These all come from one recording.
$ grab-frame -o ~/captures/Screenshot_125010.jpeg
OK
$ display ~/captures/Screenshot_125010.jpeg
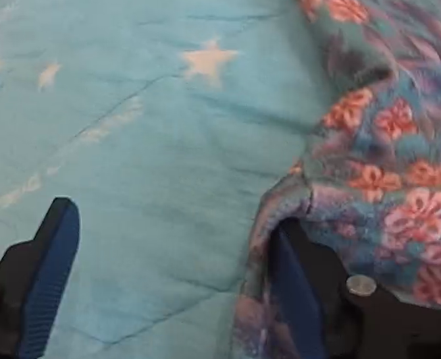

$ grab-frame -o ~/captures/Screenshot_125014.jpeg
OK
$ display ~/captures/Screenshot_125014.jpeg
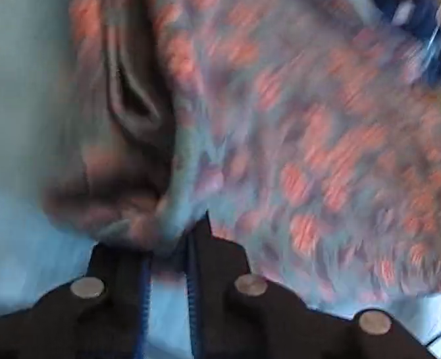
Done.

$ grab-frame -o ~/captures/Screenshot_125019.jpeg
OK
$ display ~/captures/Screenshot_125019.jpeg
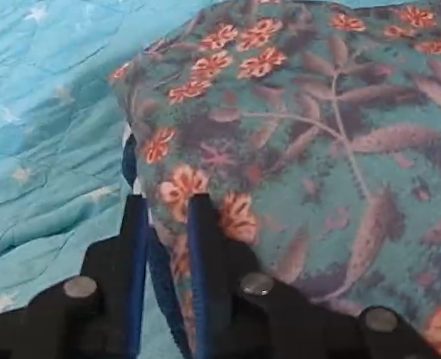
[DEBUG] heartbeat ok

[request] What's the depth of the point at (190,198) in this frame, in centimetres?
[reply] 11.0
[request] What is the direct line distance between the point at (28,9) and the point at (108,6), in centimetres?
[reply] 9.0
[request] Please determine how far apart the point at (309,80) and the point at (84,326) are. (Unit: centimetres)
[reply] 9.3
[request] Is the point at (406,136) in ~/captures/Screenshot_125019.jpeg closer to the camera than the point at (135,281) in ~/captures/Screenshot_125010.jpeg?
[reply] yes
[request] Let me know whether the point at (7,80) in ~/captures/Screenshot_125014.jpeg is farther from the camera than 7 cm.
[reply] yes
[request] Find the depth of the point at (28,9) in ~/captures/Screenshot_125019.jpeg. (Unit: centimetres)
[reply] 37.4
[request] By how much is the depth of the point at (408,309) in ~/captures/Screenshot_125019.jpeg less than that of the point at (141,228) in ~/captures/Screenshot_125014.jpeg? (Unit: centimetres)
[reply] 2.1
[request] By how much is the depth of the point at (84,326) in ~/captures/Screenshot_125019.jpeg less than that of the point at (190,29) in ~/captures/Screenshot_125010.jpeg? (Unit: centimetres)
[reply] 11.3
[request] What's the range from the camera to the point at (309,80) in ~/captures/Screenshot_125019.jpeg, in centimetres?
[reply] 12.1
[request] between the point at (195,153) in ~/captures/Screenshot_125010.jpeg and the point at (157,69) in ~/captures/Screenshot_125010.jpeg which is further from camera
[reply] point at (157,69) in ~/captures/Screenshot_125010.jpeg
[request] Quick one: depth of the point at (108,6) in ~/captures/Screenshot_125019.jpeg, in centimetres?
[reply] 38.6
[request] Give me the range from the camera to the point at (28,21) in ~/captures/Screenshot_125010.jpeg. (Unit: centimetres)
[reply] 26.0
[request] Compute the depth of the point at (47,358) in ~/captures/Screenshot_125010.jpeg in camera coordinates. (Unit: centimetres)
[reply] 12.5
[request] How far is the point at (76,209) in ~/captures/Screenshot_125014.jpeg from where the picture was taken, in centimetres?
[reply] 11.5
